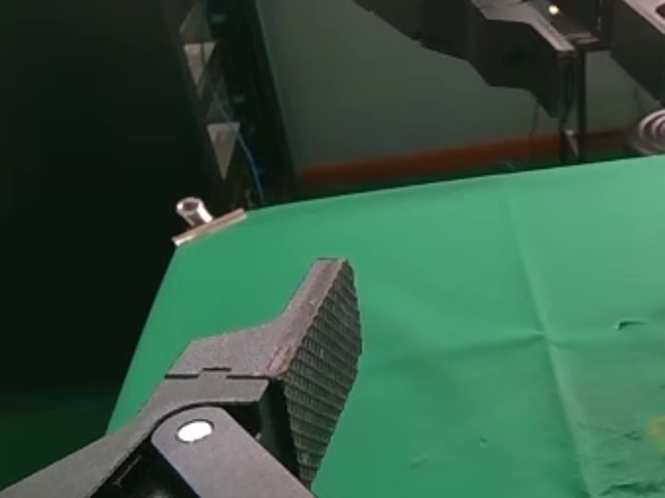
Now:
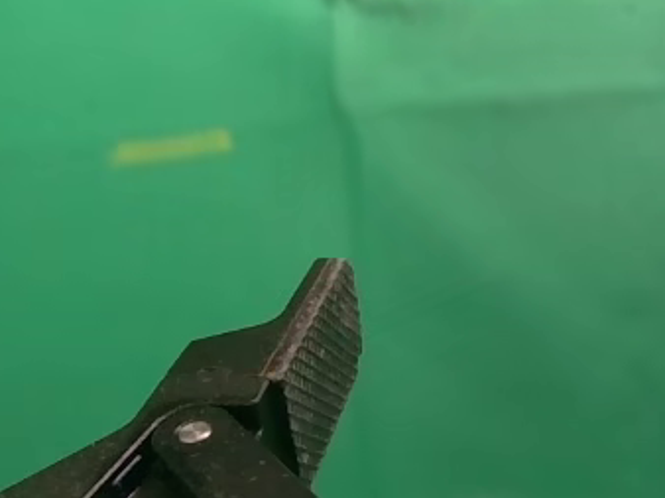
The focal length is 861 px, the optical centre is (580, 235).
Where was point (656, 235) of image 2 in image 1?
out of view
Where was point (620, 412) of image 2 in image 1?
out of view
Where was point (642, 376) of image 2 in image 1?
out of view
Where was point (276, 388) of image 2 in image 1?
on the gripper
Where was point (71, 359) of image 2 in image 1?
out of view
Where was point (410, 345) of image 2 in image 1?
out of view
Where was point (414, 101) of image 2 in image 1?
out of view
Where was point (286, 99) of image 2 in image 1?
out of view
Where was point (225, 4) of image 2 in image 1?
out of view
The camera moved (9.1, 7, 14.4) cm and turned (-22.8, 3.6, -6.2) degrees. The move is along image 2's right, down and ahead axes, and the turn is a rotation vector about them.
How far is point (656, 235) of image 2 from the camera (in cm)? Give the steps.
Match in image 1: out of view, so can't triangulate
Estimated depth ~ 37.0 cm
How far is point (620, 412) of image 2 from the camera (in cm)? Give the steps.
Match in image 1: out of view, so can't triangulate
Estimated depth ~ 32.4 cm
